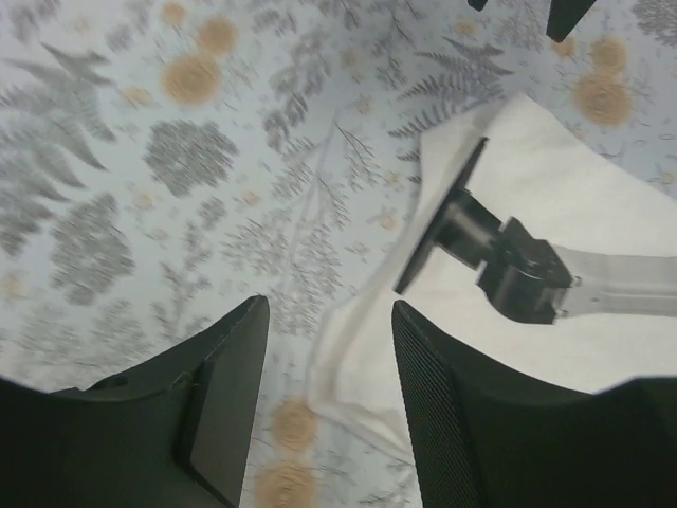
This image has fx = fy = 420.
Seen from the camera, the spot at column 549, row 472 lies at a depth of 4.8 cm.
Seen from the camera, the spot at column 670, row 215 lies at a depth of 27.0 cm.
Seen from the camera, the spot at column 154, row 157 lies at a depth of 28.7 cm.
